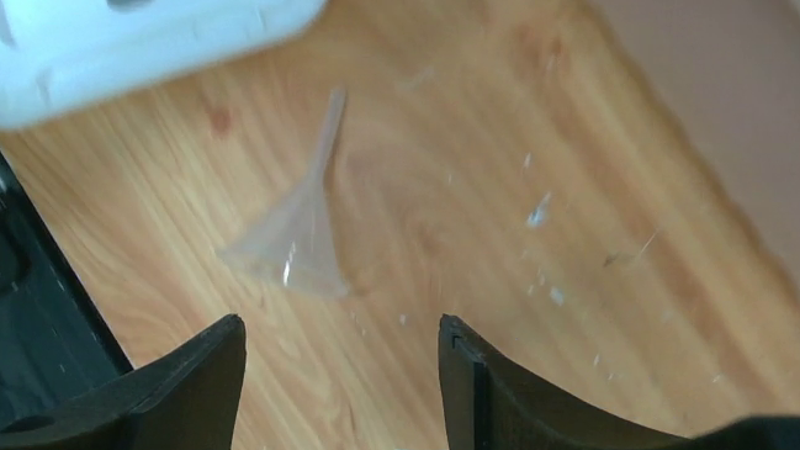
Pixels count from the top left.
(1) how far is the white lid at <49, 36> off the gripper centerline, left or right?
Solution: 16.6 centimetres to the left
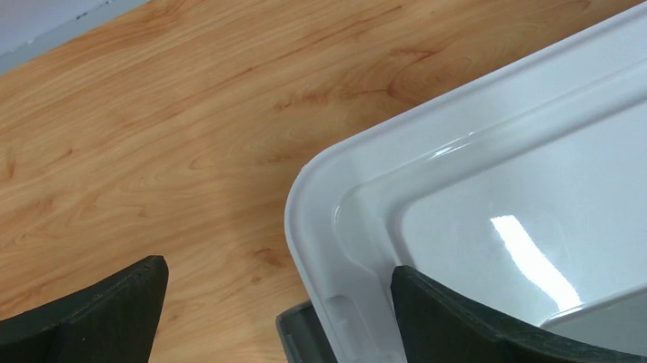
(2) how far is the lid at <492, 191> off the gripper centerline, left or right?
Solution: 8.5 centimetres to the right
